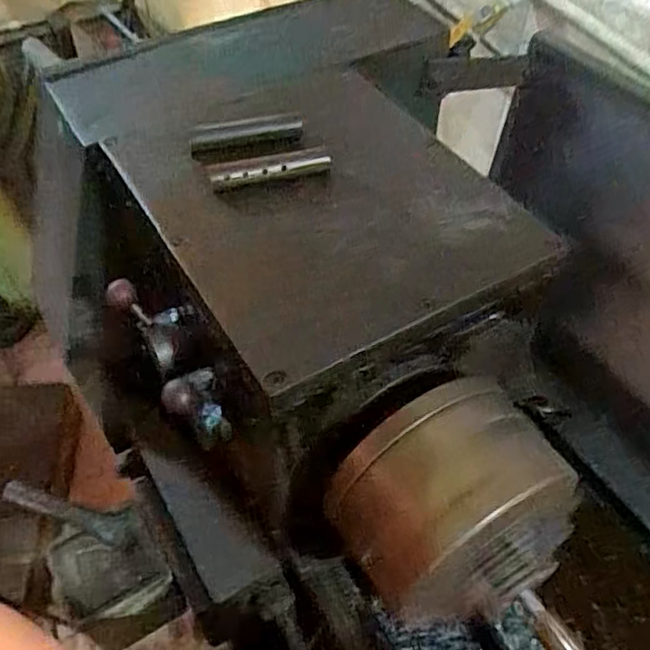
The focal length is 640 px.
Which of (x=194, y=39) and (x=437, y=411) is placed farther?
(x=194, y=39)

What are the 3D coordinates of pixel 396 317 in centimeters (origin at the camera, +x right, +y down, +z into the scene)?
(3.8, -0.4, 33.6)

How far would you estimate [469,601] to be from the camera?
0.322m

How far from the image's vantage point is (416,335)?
13.54 inches

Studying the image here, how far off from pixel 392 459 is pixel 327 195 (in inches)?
6.65

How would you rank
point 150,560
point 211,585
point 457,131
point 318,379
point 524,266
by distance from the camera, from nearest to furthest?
point 318,379 → point 524,266 → point 211,585 → point 150,560 → point 457,131

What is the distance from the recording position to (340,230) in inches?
14.97

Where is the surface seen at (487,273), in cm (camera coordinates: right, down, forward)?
(9.1, -2.9, 35.6)

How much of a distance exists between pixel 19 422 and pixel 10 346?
36.6 cm

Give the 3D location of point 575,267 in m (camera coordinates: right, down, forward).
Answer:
(0.271, -0.063, 0.690)

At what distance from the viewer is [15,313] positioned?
1.702 m

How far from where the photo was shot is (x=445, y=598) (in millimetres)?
322

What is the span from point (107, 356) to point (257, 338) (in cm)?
29.6

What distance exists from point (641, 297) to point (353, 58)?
0.365m

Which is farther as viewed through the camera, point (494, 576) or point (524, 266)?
point (524, 266)

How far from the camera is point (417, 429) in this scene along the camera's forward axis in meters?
0.322

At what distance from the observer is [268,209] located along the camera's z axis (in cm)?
39.1

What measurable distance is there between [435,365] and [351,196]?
0.116 m

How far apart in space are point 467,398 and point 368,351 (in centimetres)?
5.9

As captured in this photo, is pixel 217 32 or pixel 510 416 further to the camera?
pixel 217 32

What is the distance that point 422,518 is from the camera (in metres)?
0.308

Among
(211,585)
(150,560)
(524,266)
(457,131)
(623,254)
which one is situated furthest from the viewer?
(457,131)

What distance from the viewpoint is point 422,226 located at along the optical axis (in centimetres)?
37.9
